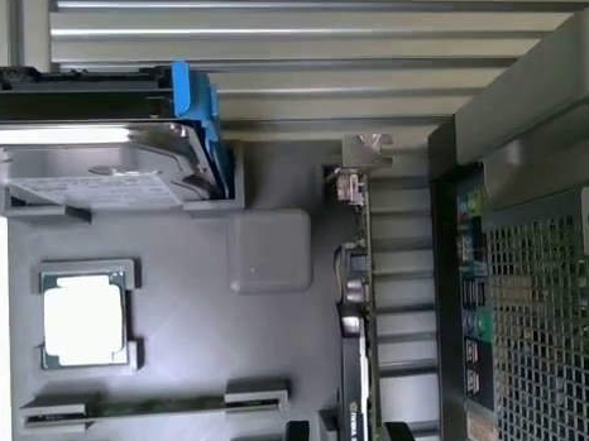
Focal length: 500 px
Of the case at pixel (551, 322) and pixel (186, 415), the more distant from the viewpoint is pixel (186, 415).
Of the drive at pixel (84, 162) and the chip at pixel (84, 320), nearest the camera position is the drive.
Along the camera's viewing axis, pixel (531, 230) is 9 inches out.
